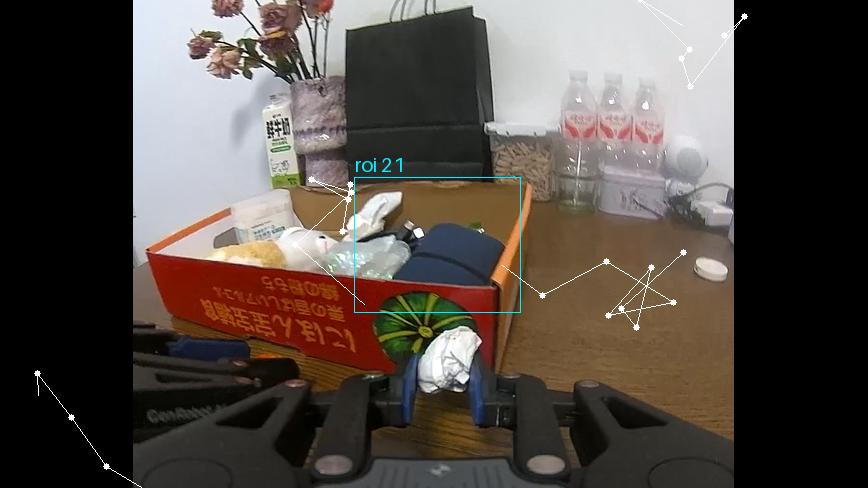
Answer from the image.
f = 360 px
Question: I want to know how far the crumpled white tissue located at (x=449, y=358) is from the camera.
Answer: 12.5 cm

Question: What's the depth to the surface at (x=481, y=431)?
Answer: 16.9 cm

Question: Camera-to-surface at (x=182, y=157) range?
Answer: 98.7 cm

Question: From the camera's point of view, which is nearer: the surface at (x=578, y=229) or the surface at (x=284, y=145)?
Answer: The surface at (x=578, y=229)

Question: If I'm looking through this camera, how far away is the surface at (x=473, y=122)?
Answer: 54.9 cm

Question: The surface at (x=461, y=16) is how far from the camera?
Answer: 48.9 cm

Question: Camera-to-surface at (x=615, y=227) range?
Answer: 44.4 cm

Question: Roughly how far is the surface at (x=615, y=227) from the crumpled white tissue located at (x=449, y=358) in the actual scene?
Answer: 40.4 cm

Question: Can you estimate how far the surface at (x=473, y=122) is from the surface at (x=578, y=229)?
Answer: 23.6 cm

